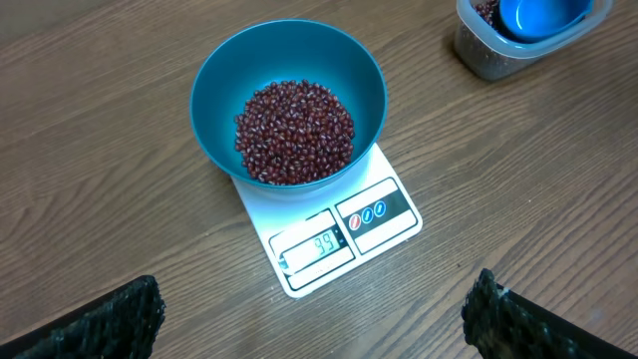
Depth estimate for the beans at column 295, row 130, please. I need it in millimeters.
Roughly 321mm.
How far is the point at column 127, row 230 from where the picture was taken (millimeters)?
Roughly 340mm.
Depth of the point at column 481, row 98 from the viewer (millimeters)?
Roughly 397mm.
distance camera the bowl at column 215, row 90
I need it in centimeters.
Roughly 30.7cm.
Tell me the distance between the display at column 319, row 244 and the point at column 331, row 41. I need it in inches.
Roughly 7.8in.
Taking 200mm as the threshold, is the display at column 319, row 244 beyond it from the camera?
Yes.
